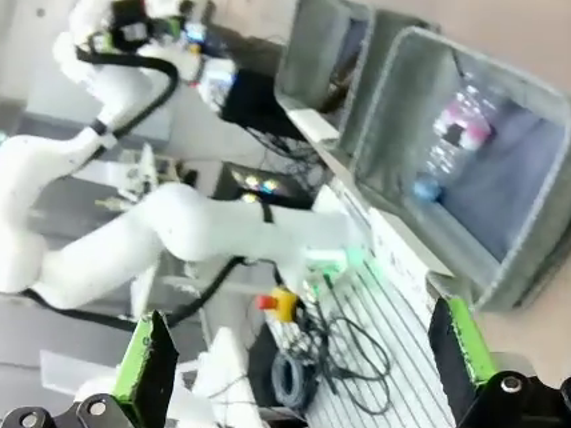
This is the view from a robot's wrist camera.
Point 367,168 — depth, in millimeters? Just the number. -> 635
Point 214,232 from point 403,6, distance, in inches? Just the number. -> 20.5
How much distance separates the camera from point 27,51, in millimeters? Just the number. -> 4635
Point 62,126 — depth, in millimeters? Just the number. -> 4952
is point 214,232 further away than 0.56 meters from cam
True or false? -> true
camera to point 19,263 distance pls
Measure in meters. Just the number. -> 0.767
